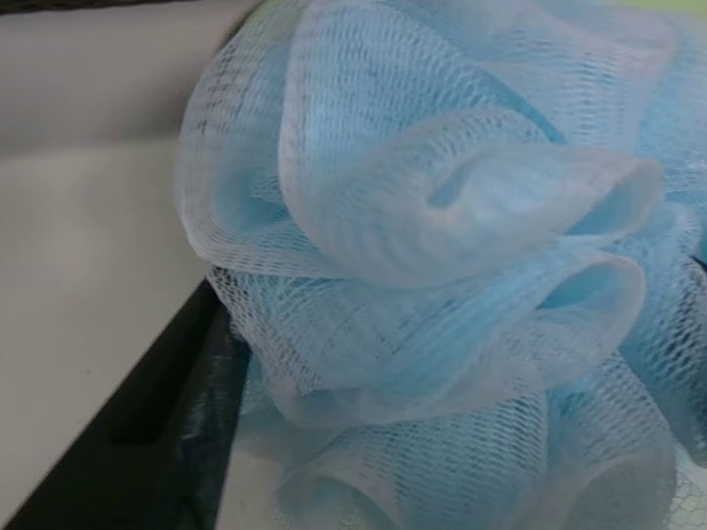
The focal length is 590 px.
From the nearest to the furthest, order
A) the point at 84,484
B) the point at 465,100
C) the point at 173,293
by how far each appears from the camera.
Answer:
the point at 84,484
the point at 465,100
the point at 173,293

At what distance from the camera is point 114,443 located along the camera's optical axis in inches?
2.99

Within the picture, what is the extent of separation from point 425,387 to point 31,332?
13.6 cm

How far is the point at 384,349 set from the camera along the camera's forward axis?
87 mm

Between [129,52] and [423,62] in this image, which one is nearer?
[423,62]

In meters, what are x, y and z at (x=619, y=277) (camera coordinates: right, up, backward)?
(0.041, -0.002, -0.087)

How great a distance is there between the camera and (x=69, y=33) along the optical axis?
196mm

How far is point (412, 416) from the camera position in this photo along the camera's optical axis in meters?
0.09

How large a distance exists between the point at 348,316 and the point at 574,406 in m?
0.04

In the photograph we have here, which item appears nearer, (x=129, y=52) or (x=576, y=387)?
(x=576, y=387)

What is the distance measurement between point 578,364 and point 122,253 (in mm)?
142

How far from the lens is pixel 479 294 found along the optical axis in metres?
0.08

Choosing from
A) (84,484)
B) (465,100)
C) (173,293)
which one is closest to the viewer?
(84,484)

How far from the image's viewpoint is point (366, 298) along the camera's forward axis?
8.9 cm

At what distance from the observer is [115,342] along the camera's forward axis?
175mm

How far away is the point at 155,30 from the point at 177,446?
6.45 inches

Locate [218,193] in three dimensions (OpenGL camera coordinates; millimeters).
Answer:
(-21, 11, -96)

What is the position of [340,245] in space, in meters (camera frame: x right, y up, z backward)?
(-0.002, 0.003, -0.085)

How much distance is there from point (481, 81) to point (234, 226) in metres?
0.05

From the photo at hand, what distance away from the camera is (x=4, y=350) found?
173 millimetres

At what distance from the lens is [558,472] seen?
0.280 feet

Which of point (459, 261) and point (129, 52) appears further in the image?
point (129, 52)
